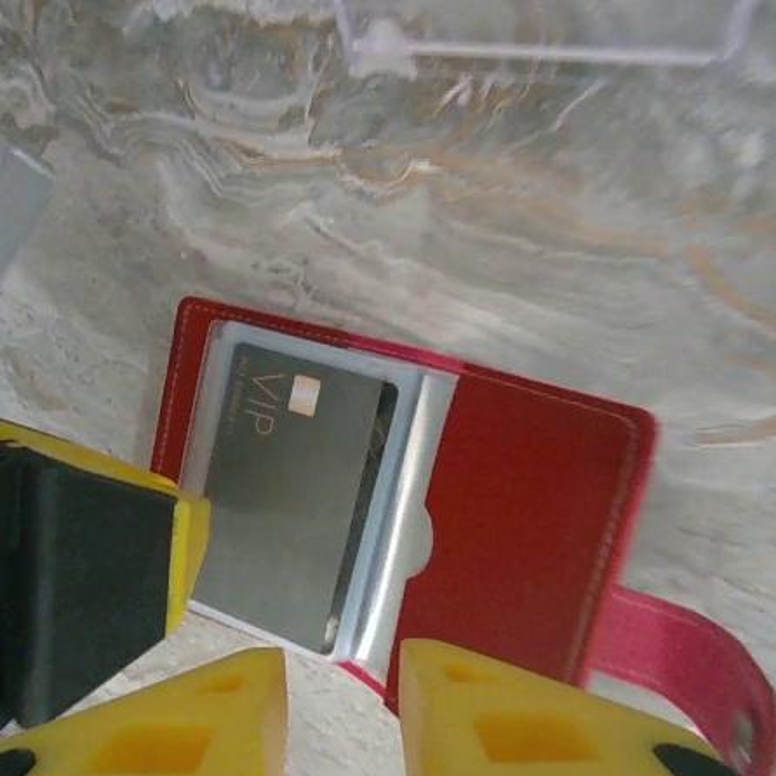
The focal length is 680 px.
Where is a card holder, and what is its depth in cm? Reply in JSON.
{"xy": [526, 470], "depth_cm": 18.2}
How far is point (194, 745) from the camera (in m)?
0.071
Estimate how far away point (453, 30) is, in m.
0.194
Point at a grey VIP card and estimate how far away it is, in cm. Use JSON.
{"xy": [305, 425], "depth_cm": 20.4}
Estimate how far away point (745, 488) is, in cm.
17.7
